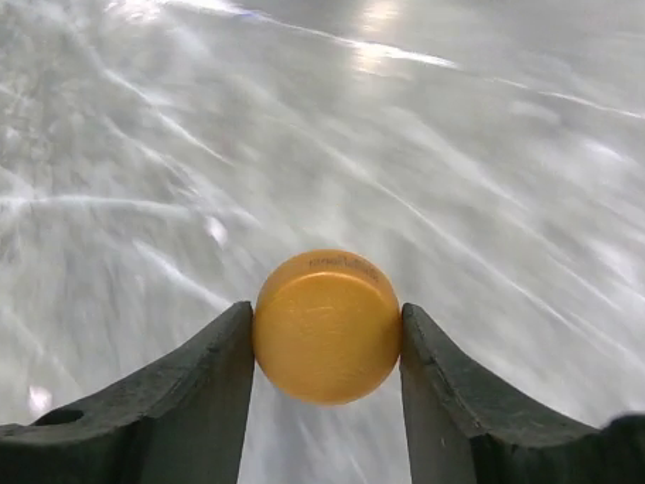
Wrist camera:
Who's closer to the camera, the orange-brown cap at (326, 324) or pixel (606, 129)? Answer in a sentence. That's the orange-brown cap at (326, 324).
camera to pixel (640, 81) distance pls
Report lengths in inches. Answer in a sentence. I'd estimate 9.2 inches.
Tell me the distance between the orange-brown cap at (326, 324) and pixel (126, 317). Report lengths in inches. Answer in a sentence. My estimate is 5.1 inches.
Figure out the depth difference between pixel (126, 317) and the closer pixel (334, 344)
Report lengths in inches. Tell me briefly. Estimated 3.8 inches.
Of pixel (130, 307) and pixel (128, 389), is the latter farther from the camera? no
